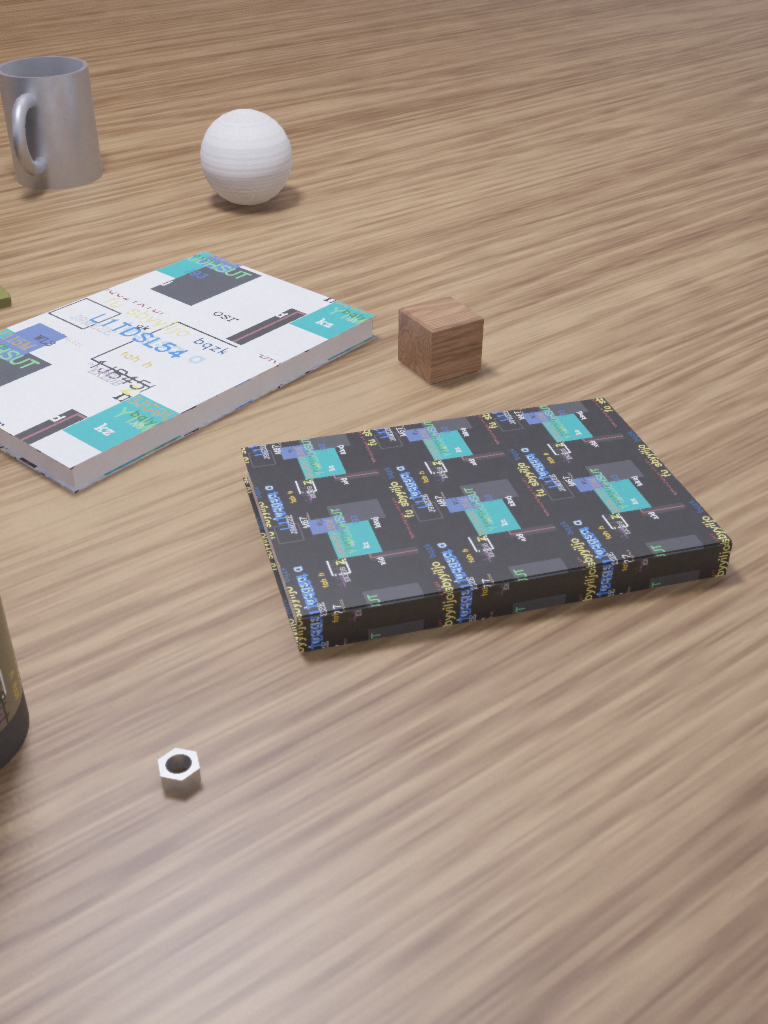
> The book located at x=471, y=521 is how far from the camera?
0.471 m
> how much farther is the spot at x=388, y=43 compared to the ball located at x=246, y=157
0.474 m
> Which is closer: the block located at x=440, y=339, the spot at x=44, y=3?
The block located at x=440, y=339
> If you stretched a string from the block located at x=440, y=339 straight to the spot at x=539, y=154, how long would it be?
0.413 m
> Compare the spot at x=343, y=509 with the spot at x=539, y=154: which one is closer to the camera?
The spot at x=343, y=509
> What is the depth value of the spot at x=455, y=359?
0.603 m
